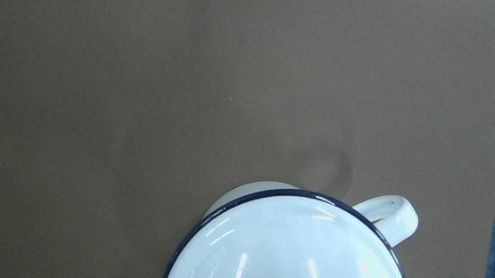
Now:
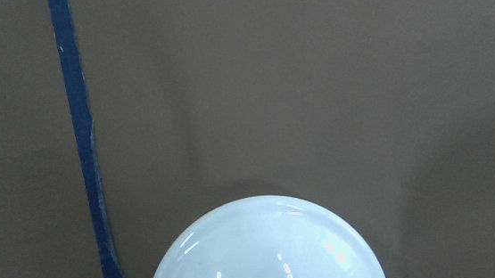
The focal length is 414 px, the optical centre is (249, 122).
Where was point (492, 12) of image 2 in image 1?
[245, 32]
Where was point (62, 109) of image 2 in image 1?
out of view
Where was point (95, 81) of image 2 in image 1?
out of view
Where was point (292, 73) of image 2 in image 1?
[92, 18]
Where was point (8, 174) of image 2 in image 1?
out of view
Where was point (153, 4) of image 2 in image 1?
out of view
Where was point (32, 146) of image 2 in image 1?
out of view
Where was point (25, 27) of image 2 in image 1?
out of view
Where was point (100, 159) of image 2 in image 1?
out of view
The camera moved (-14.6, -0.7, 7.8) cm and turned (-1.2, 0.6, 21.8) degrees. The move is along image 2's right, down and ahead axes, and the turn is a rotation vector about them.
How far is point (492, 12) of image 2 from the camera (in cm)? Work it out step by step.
In image 1: (245, 32)
Lens distortion: small
With the camera's turn undone = (245, 32) rotated by (1.2, -0.6, -21.8) degrees = (206, 32)
Parallax in x = 206 - 492 = -286 px
Pixels from centre = 206 - 249 = -43 px
Depth = (focal length · move right - pixels from centre · move ahead) / parallax = (414 · (-14.6) - (-43) · 7.8) / (-286) = (-6044.4 - (-335.4)) / (-286) = -5709 / (-286) = 20.0 cm
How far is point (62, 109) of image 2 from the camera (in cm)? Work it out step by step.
In image 1: out of view, so can't triangulate
Estimated depth ≈ 18.9 cm
